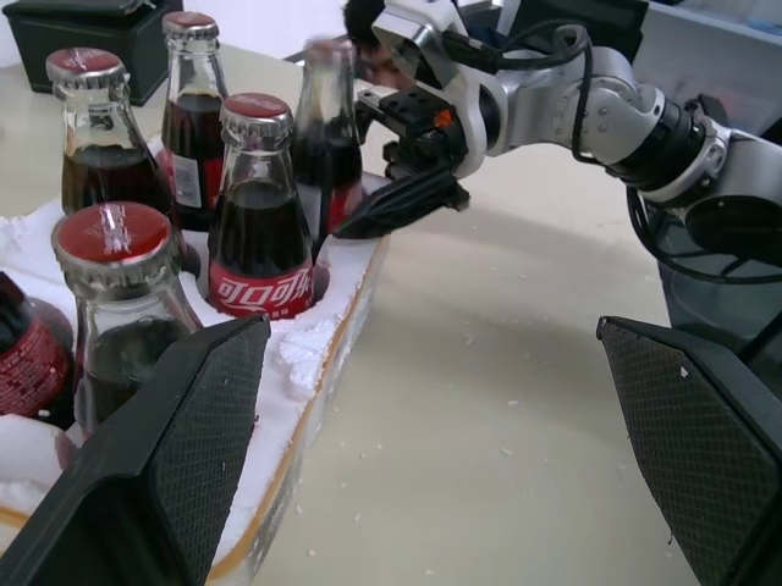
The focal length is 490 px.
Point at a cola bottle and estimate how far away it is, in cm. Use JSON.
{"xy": [259, 235], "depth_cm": 21.3}
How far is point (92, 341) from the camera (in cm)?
13.6
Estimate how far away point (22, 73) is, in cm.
57.3
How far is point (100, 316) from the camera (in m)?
0.131
